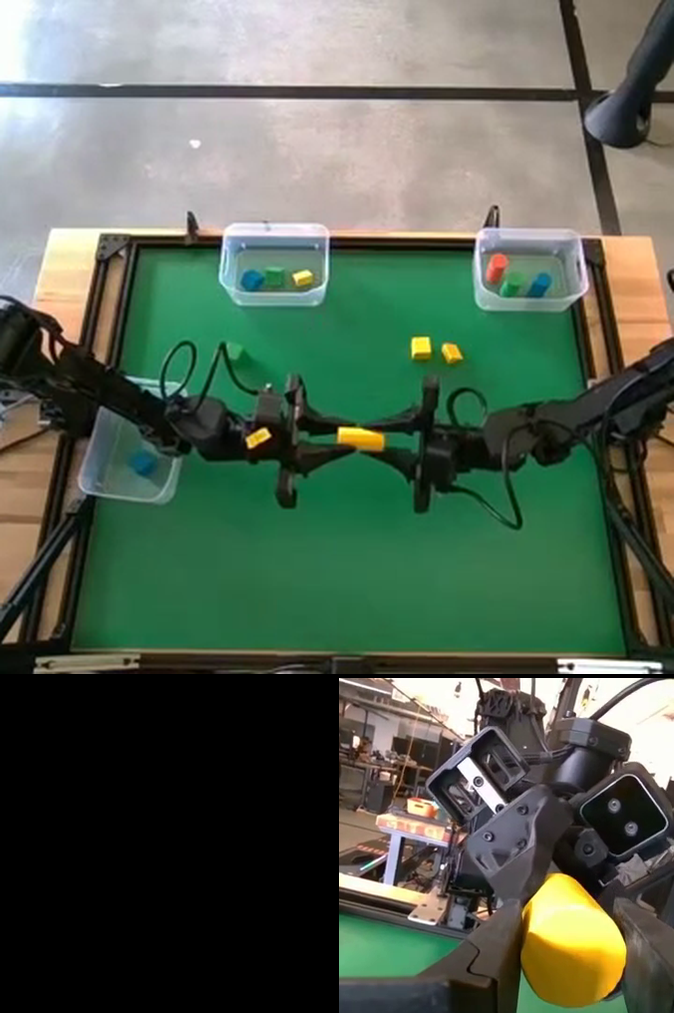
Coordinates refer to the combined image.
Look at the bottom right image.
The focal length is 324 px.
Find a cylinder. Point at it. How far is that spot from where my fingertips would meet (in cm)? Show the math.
Where the fingertips would meet: at (568, 916), depth ≈ 11.0 cm
Cylinder: at (571, 939), depth ≈ 8.4 cm
Ahead = object depth − fingertip depth = 8.4 − 11.0 = -2.6 cm
Right of the fingertips ≈ -0.2 cm
Down from the fingertips ≈ 0.2 cm
Total distance = √(ahead² + right² + down²) = √((-2.6)² + (-0.2)² + 0.2²) = 2.6 cm
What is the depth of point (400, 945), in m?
0.491
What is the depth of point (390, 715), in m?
4.364
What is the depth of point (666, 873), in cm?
54.3
